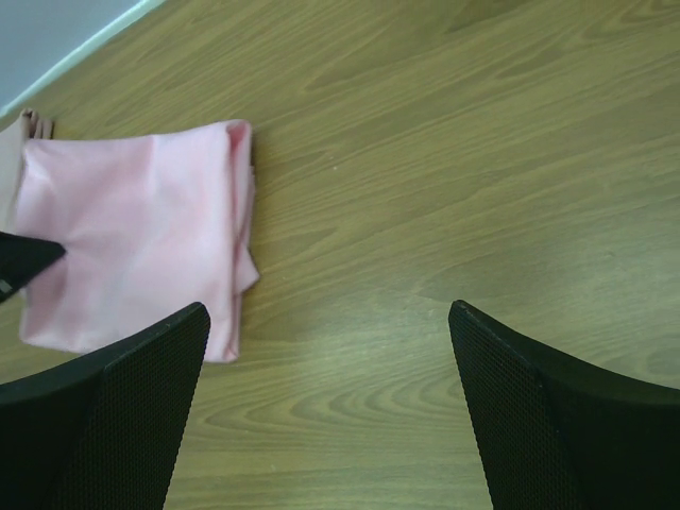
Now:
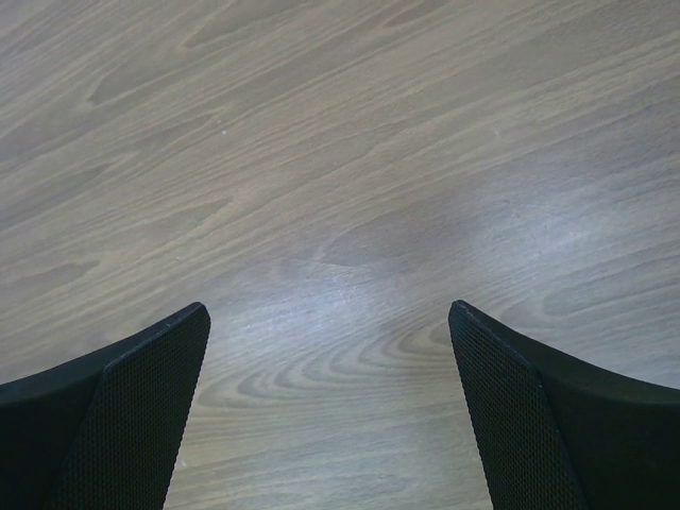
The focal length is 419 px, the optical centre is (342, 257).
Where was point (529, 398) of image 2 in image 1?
on the gripper
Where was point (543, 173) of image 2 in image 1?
[654, 229]
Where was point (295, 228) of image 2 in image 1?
[396, 262]
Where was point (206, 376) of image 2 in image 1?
[300, 389]
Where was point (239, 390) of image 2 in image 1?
[330, 406]
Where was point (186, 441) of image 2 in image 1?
[275, 446]
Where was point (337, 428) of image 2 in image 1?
[422, 456]
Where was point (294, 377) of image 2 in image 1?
[384, 401]
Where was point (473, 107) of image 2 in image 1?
[581, 159]
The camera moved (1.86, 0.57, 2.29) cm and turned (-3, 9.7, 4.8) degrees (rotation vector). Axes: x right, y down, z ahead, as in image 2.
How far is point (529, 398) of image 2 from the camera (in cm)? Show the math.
In image 1: it moves with the camera, so can't triangulate
Depth: about 8.7 cm
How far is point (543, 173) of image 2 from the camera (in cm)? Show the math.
In image 1: (654, 229)
Lens distortion: small
With the camera's turn undone = (654, 229) rotated by (3, -9.7, -4.8) degrees = (553, 190)
Parallax in y = 190 - 173 = 17 px
Pixels from centre = 190 - 257 = -67 px
Depth = (focal length * move down - pixels from centre * move ahead) / parallax = (419 * 0.57 - (-67) * 2.29) / 17 = (238.83 - (-153.43)) / 17 = 392.26 / 17 = 23.1 cm
